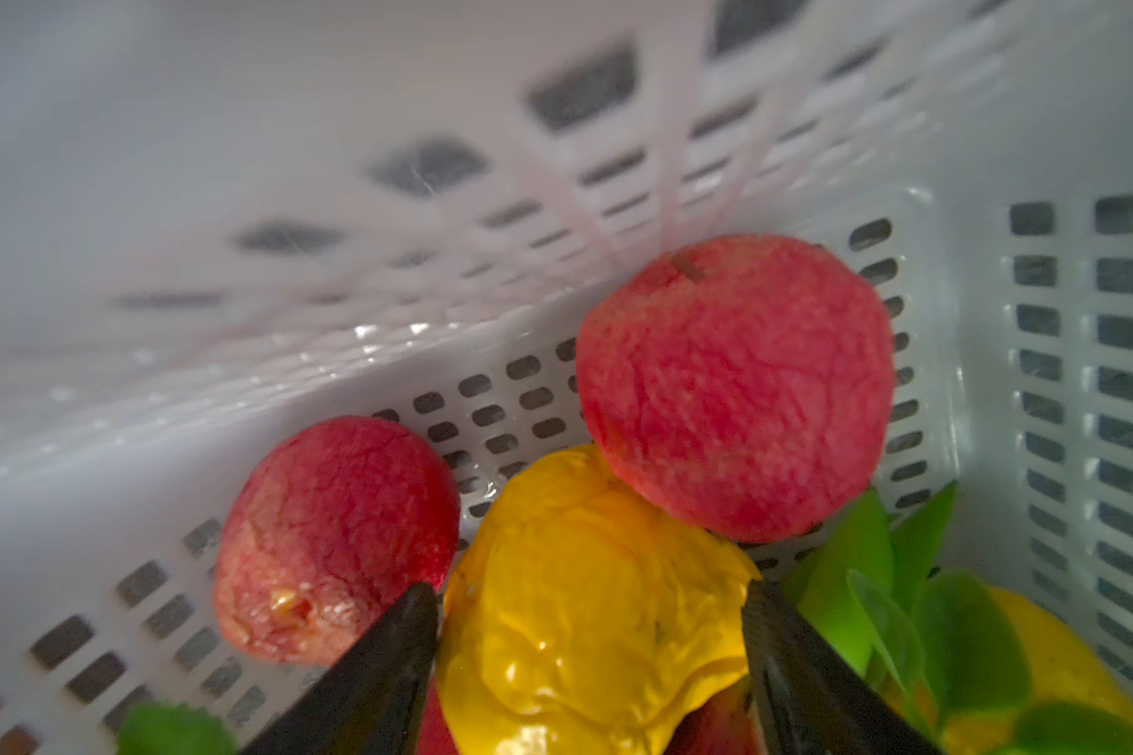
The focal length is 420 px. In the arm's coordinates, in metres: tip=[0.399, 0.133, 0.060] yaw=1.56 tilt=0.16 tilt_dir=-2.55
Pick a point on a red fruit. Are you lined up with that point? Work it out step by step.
Red fruit: pixel (731, 385)
Going straight down, the gripper lands at: (584, 605)
Gap right in the picture ~ 0.022 m
Gap up in the picture ~ 0.056 m
Picture right, in the arm's axes = (cos(yaw), sin(yaw)) = (cos(1.56), sin(1.56)) = (0.011, 1.000)
Picture up, in the arm's axes = (-sin(yaw), cos(yaw)) = (-1.000, 0.011)
Move = gap right * picture right + gap up * picture up = 0.022 * (0.011, 1.000) + 0.056 * (-1.000, 0.011) = (-0.056, 0.023) m
Goal = tip + move = (0.399, 0.133) + (-0.056, 0.023) = (0.343, 0.156) m
Length of the move = sqrt((-0.056)**2 + 0.023**2) = 0.061 m
Lined up (within 0.02 m)? 0.061 >= 0.02, so no
